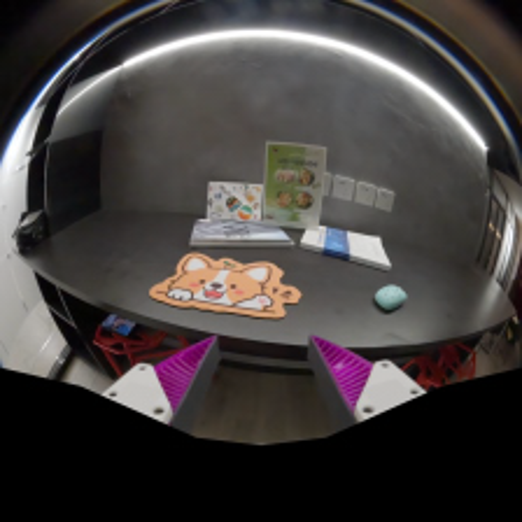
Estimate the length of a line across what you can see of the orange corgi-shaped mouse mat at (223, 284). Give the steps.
True size ≈ 27.9 cm
Endpoints: (165, 277), (302, 294)
Size in pixels = √((302 - 165)² + (294 - 277)²) = 138 px
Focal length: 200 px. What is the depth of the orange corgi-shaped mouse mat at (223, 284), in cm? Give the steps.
Distance from the camera = focal length × true size / size in pixels = 200 × 27.9 / 138 = 40.4 cm
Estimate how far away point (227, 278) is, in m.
0.414
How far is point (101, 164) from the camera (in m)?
0.732
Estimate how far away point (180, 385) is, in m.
0.088
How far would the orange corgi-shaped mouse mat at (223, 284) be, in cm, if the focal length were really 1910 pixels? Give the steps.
Distance from the camera = focal length × true size / size in pixels = 1910 × 27.9 / 138 = 386.2 cm
